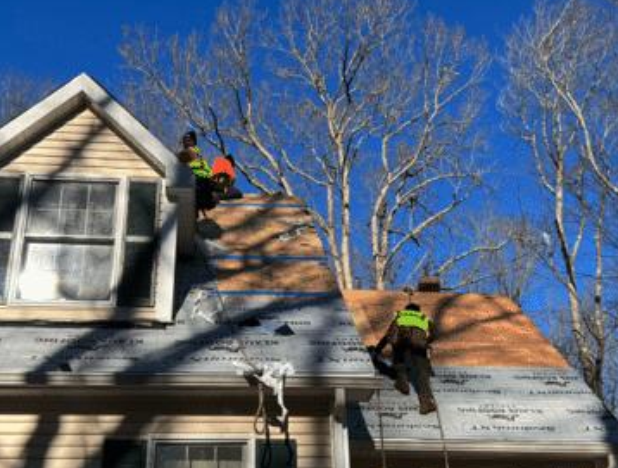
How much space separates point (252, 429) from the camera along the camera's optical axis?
6720mm

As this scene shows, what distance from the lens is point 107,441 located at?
21.3 feet

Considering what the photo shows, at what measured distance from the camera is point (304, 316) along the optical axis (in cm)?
788

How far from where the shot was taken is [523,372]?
928 cm

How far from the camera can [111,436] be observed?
21.5 ft

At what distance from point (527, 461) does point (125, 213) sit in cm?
525

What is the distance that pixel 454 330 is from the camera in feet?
34.1

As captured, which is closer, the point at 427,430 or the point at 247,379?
the point at 247,379

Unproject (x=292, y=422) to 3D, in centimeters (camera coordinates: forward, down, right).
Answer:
(680, 178, -16)

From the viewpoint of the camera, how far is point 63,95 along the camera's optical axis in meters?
8.43

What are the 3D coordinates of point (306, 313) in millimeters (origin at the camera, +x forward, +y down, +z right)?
(7962, 880, -31)

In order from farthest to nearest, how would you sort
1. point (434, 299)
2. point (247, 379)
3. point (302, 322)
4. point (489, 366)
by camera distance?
point (434, 299)
point (489, 366)
point (302, 322)
point (247, 379)

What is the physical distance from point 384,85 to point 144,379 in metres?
18.3

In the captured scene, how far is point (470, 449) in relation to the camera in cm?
777

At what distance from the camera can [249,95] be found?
2388 centimetres

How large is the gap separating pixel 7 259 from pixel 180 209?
192cm

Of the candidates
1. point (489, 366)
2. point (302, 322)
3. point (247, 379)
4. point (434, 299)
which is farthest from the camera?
point (434, 299)

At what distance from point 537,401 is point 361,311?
10.0 feet

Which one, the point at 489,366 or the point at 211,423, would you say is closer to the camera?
the point at 211,423

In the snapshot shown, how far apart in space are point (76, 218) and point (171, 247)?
1148 millimetres

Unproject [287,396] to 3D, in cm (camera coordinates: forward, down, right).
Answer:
(680, 154, -21)

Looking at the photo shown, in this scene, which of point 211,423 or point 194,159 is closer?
point 211,423

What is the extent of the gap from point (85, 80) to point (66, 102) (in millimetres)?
361
